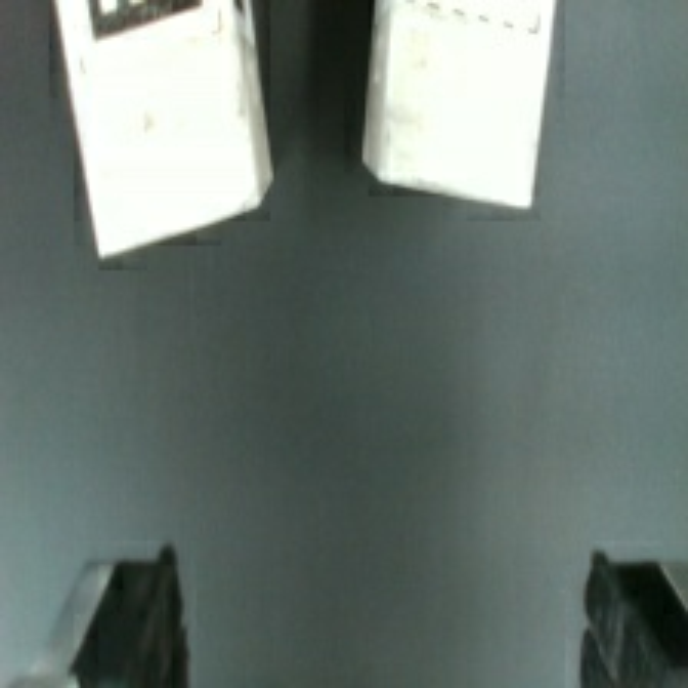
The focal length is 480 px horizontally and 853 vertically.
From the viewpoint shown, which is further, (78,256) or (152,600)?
(78,256)

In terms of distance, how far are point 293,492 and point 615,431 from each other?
0.091 meters

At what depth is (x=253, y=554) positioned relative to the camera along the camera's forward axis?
13.5cm

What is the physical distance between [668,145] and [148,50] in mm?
125

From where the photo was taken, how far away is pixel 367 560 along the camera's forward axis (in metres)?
0.137

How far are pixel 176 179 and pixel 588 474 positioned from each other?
0.117m

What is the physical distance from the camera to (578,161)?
0.410 ft

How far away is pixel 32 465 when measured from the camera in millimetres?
126

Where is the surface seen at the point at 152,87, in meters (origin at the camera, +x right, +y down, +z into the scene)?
(-0.035, -0.025, 0.086)

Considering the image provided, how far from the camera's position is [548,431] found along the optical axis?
5.33 inches

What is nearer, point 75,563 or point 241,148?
point 241,148

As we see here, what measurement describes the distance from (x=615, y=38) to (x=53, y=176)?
0.455 ft

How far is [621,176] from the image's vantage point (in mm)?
126

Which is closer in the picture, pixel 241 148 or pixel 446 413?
pixel 241 148

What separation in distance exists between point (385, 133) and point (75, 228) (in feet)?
0.260

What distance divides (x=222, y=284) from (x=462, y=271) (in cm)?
6.2

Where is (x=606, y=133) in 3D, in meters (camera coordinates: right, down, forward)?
(0.066, -0.029, 0.124)

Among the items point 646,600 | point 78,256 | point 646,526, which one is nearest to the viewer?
point 646,600

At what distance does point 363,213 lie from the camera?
0.123m

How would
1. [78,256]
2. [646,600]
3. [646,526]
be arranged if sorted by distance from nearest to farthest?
[646,600], [78,256], [646,526]

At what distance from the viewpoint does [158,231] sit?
0.089 meters

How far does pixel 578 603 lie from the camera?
14.4 centimetres

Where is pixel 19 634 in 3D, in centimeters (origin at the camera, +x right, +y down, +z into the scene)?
(-9.0, 4.6, 13.3)
